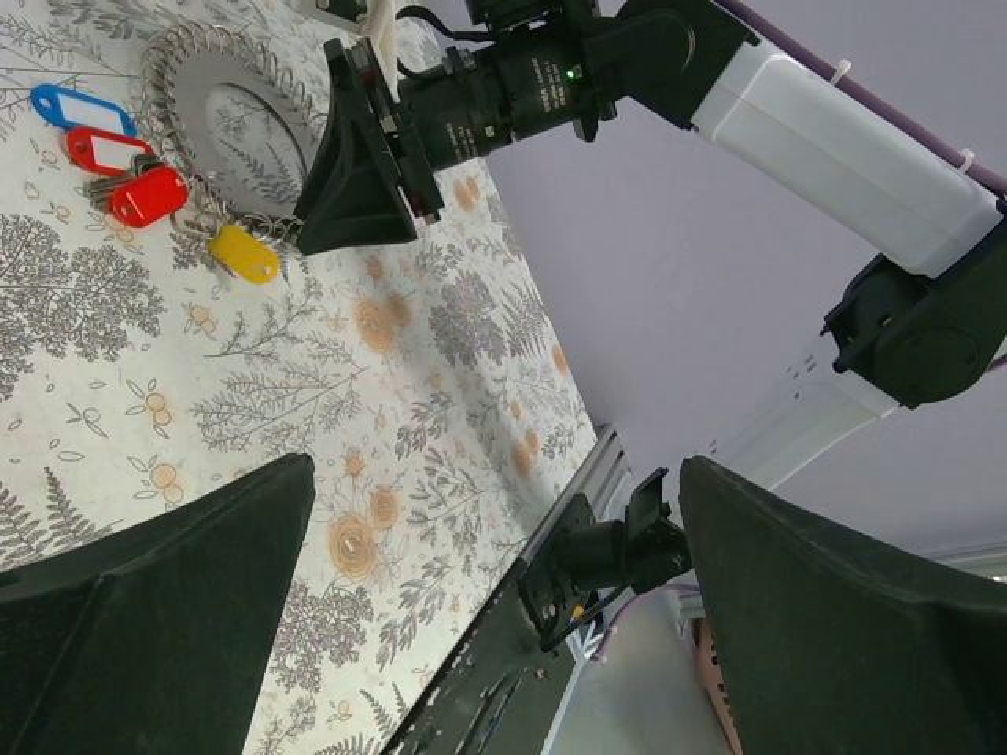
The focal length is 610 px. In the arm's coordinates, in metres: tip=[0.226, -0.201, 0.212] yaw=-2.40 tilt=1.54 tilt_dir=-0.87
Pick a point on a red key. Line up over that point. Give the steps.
Red key: pixel (154, 195)
Spot straight below the gripper: (55, 601)
Gap right in the picture: about -0.041 m, ignoring height (the point only appears right of the landing spot because of the viewpoint)
Gap up in the picture: about 0.199 m
Picture right, in the arm's axes = (cos(yaw), sin(yaw)) = (cos(-2.40), sin(-2.40)) = (-0.737, -0.675)
Picture up, in the arm's axes = (-sin(yaw), cos(yaw)) = (0.675, -0.737)
Move = gap right * picture right + gap up * picture up = -0.041 * (-0.737, -0.675) + 0.199 * (0.675, -0.737) = (0.165, -0.119) m
New position = tip + move = (0.226, -0.201) + (0.165, -0.119) = (0.391, -0.320) m
Distance to move = sqrt(0.165^2 + (-0.119)^2) = 0.203 m
Lined up before moving (within 0.02 m)? 0.203 >= 0.02, so no
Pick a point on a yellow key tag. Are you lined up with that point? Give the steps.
Yellow key tag: pixel (246, 255)
Spot straight below the gripper: (55, 601)
Gap right in the picture: about 0.013 m
Gap up in the picture: about 0.199 m
Picture right, in the arm's axes = (cos(yaw), sin(yaw)) = (cos(-2.40), sin(-2.40)) = (-0.737, -0.675)
Picture up, in the arm's axes = (-sin(yaw), cos(yaw)) = (0.675, -0.737)
Move = gap right * picture right + gap up * picture up = 0.013 * (-0.737, -0.675) + 0.199 * (0.675, -0.737) = (0.125, -0.155) m
New position = tip + move = (0.226, -0.201) + (0.125, -0.155) = (0.351, -0.356) m
Distance to move = sqrt(0.125^2 + (-0.155)^2) = 0.199 m
Lined up (within 0.02 m)? 0.199 >= 0.02, so no
